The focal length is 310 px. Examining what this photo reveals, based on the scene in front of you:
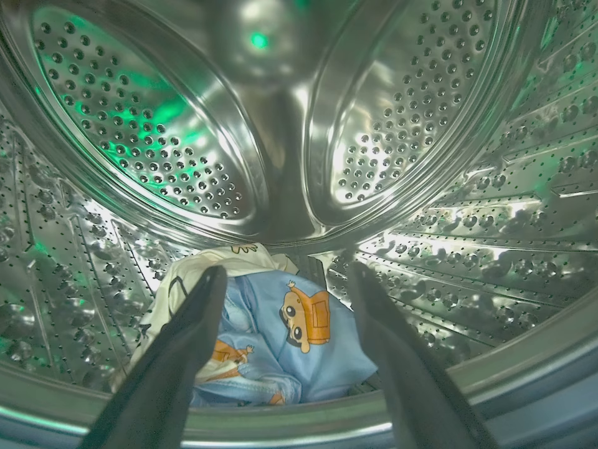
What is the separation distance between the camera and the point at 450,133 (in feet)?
1.069

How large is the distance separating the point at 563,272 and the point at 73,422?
31.0 cm

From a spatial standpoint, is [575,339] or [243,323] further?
[243,323]

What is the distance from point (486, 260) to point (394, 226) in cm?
11.3

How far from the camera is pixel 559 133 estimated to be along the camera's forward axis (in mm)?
249

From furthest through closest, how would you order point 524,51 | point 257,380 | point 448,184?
point 448,184
point 524,51
point 257,380

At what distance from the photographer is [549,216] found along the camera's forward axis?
0.244 metres

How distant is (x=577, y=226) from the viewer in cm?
22.3

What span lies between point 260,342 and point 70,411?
0.120 metres

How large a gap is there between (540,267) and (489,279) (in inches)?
1.59

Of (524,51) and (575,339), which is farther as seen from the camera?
(524,51)

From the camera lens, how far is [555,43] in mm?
250

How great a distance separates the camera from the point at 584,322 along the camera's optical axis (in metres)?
0.131

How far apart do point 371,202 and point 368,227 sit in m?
0.032

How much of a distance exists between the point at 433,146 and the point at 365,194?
0.090 meters

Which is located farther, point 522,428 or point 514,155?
point 514,155

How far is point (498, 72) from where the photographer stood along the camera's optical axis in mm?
287

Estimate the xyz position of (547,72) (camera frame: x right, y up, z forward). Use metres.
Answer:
(0.217, 0.133, 0.260)

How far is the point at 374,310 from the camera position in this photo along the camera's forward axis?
0.085 metres

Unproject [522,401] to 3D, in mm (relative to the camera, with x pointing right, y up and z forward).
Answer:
(97, -77, 132)

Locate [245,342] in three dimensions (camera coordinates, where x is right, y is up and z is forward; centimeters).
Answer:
(-4.0, -8.5, 22.3)

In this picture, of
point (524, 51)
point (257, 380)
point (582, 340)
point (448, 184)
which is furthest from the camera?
point (448, 184)

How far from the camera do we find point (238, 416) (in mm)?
160
